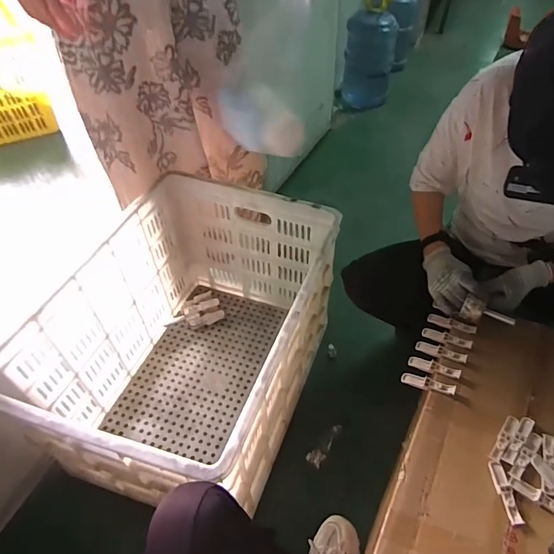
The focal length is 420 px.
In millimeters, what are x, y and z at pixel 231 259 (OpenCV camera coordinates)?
(-128, -44, 1259)

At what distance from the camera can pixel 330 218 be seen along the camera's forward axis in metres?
1.018

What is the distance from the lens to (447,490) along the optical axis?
603 mm

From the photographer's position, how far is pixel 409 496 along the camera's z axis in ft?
1.953

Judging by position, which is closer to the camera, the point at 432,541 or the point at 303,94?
the point at 432,541

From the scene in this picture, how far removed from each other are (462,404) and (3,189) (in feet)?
6.351

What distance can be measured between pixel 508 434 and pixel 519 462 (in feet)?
0.169

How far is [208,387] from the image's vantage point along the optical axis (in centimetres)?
111.8

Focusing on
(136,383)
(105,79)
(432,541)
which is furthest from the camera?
(136,383)

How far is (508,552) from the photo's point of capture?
1.748ft

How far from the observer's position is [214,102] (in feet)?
3.489

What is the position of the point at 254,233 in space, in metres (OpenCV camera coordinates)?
(-0.052, -0.109, 1.142)

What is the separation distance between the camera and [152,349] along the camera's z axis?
121.2 cm

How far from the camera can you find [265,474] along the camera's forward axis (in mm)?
917

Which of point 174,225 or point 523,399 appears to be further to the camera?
point 174,225

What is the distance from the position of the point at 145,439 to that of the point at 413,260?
785 mm

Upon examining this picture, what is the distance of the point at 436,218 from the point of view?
100.7 centimetres

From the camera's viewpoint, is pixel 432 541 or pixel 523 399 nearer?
pixel 432 541

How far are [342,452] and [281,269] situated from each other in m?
0.523

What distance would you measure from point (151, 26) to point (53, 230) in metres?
1.286

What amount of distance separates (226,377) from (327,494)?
1.341 ft

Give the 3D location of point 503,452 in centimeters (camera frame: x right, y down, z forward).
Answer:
(37.9, 29.4, 62.9)

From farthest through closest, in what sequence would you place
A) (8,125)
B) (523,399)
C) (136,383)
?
(8,125) > (136,383) > (523,399)
